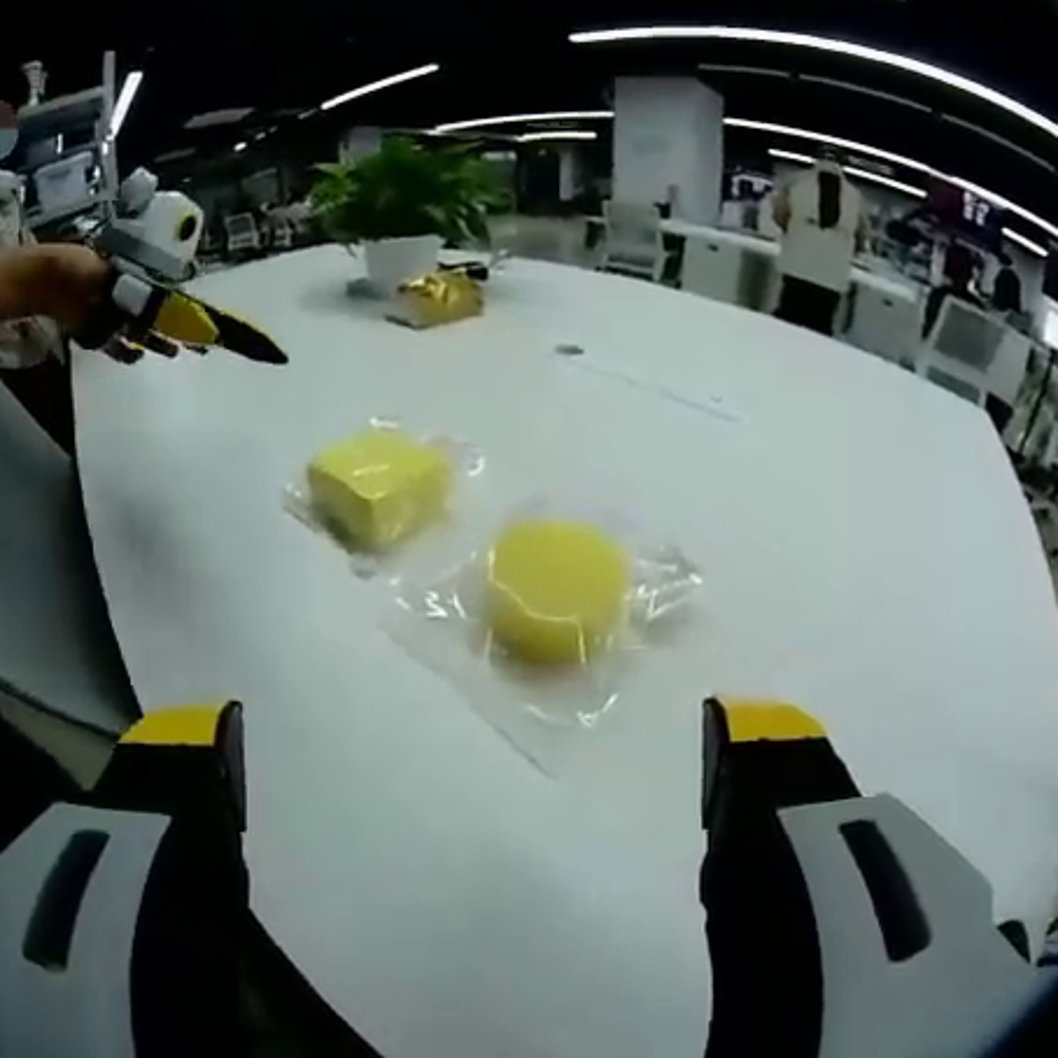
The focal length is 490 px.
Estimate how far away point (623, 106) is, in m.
4.030
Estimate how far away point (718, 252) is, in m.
2.492
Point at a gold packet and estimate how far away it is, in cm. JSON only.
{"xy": [441, 297], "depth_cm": 72.7}
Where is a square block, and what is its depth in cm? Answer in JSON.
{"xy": [374, 478], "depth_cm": 32.6}
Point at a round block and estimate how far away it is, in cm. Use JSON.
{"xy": [555, 588], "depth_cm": 24.8}
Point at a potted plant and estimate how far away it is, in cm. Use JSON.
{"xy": [404, 192], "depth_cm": 75.1}
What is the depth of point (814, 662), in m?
0.229
